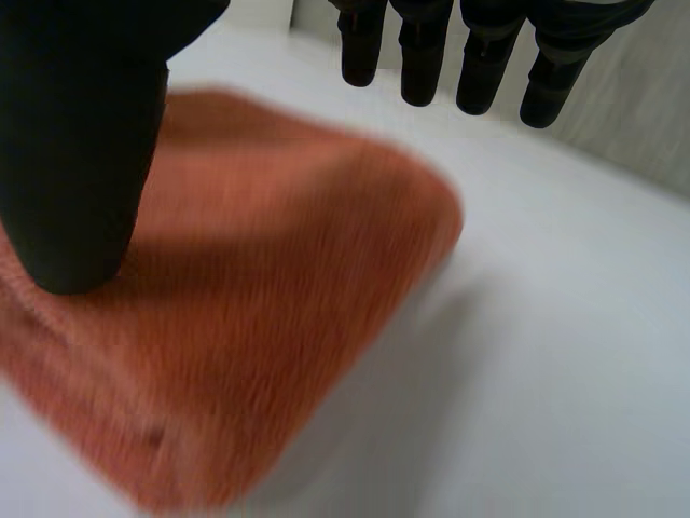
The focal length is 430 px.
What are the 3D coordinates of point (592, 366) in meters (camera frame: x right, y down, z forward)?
(0.126, 0.055, 0.211)

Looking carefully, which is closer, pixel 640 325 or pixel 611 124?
pixel 640 325

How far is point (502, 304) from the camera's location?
0.235m

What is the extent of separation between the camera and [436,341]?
0.664 feet

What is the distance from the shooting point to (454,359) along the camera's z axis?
0.640 ft

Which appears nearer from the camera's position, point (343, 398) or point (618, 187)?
point (343, 398)

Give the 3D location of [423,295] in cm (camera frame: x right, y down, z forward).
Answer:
(4.4, 2.1, 22.8)

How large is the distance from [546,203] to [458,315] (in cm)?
20.8

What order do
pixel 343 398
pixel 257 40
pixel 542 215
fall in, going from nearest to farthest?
pixel 343 398
pixel 542 215
pixel 257 40

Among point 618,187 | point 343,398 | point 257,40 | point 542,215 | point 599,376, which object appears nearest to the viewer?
point 343,398

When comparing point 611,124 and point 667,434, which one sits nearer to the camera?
point 667,434

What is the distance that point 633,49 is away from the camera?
49.6cm

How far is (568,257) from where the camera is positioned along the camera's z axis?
11.72 inches

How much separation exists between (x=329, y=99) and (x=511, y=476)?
16.64 inches

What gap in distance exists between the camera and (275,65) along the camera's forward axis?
0.555 m

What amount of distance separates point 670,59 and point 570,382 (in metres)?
0.476

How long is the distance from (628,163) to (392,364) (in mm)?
512

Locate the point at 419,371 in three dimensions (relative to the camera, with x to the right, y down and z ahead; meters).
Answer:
(0.034, 0.051, 0.186)

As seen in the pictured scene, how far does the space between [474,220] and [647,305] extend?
0.121 meters

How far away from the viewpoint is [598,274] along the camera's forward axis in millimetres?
288

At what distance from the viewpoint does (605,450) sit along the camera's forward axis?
171mm

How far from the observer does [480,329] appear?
21.5cm

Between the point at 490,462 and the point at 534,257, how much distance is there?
168 millimetres
